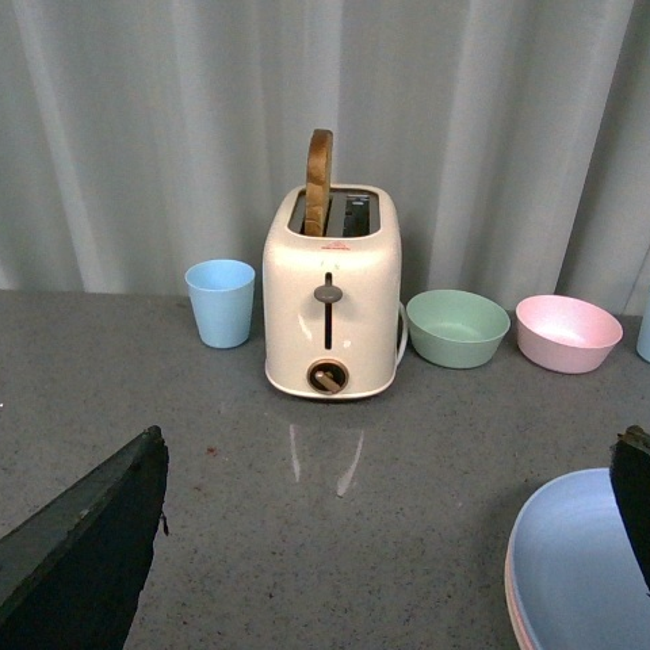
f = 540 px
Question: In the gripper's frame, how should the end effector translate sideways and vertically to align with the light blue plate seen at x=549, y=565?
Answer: right: 143 millimeters / down: 270 millimeters

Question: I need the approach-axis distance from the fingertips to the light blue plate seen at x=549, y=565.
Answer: about 174 millimeters

